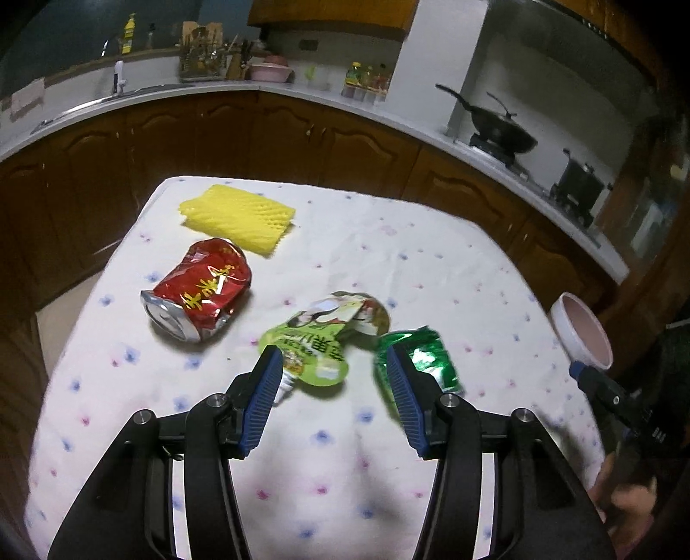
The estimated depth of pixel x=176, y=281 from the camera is 19.8 cm.
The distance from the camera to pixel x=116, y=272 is 22.4 cm.
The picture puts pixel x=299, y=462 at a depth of 15.8 cm.
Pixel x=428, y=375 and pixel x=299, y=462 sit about 12.8 cm from each other.
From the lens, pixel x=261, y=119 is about 114.8 cm away.
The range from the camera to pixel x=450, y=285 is 34.9 cm.
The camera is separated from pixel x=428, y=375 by 9.2 cm.
